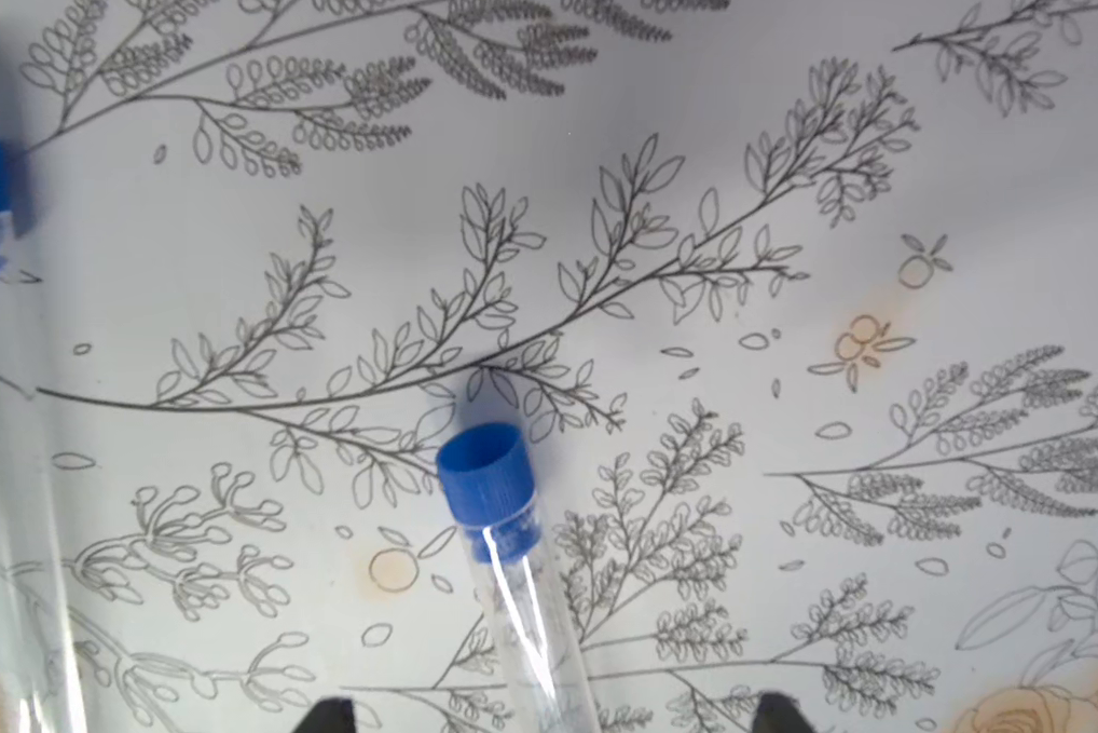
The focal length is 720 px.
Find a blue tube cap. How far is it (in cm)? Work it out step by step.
Position in the image: (484, 464)
Edge pixels: (474, 428), (498, 524)
Apparent size = √((498 - 474)² + (524 - 428)²) = 99 px
Physical size ≈ 1.6 cm
Distance from the camera = focal length · physical size / apparent size = 720 · 1.6 / 99 = 11.6 cm
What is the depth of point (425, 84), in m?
0.12
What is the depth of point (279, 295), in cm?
12.3
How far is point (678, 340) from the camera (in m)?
0.13
